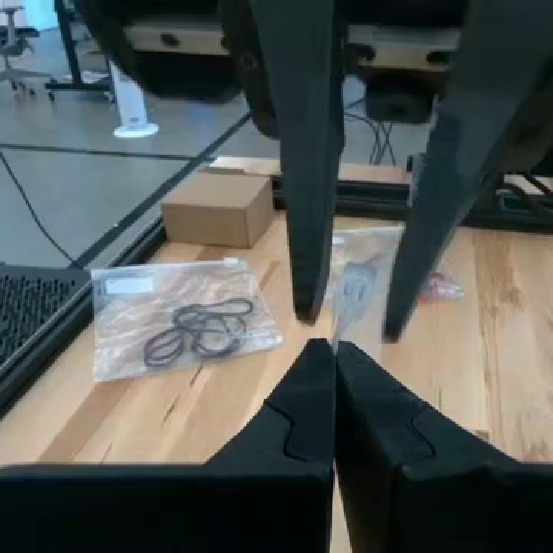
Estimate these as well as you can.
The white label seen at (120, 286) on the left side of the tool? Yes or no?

Yes

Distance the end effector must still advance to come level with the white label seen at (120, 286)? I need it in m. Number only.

0.371

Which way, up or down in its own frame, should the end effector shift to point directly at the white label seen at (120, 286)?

down

